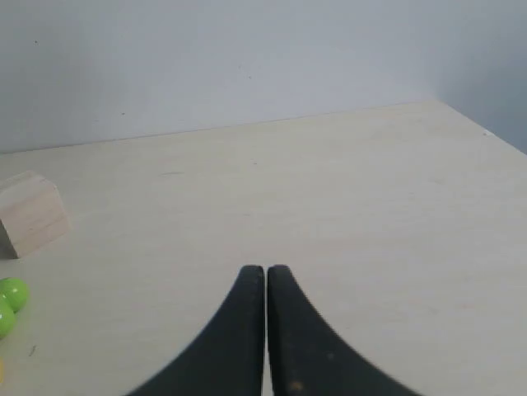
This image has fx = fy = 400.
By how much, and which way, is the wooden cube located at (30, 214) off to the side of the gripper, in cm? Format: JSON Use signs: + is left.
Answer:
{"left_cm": 23.9}
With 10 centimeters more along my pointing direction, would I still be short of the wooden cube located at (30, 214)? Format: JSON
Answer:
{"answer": true}
